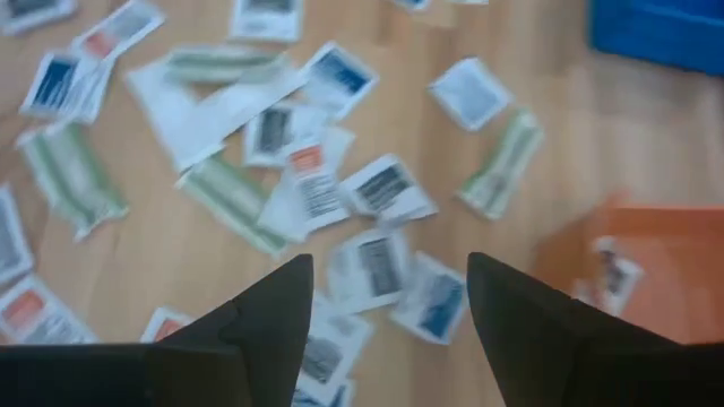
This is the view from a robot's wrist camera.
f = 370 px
Supposing the image were spun a quarter turn four times, would the dark blue label at pixel (53, 88) lie to the left or right of the orange-printed packet at pixel (170, 320)? -> Left.
If this photo were printed on thin paper and viewed from the front, which side would the long white strip packet at pixel (491, 185) be on, left or right? -> Right.
If the image is revealed gradually from the bottom up, which of the dark blue label at pixel (53, 88) or the long white strip packet at pixel (491, 185) appears first? -> The long white strip packet.
If the image's left-right axis were reversed, which side of the long white strip packet at pixel (491, 185) would the orange-printed packet at pixel (170, 320) be on: right or left? -> Right.
